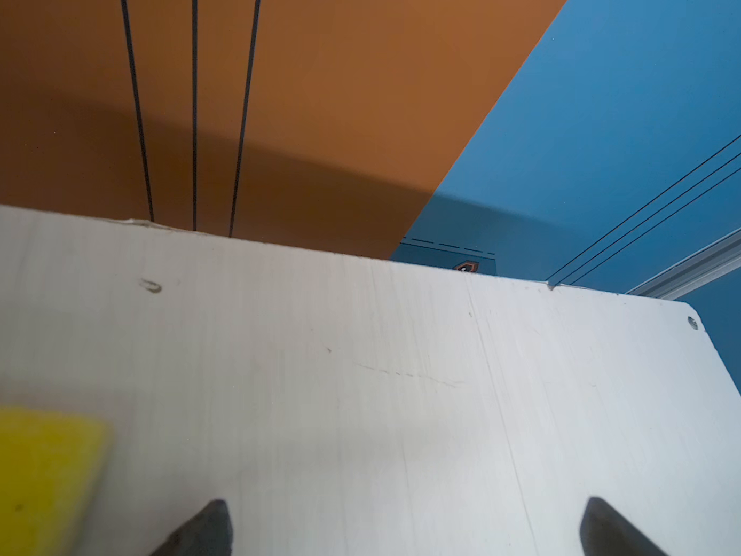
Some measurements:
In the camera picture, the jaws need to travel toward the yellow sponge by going up.
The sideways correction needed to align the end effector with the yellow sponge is 8.5 centimeters left.
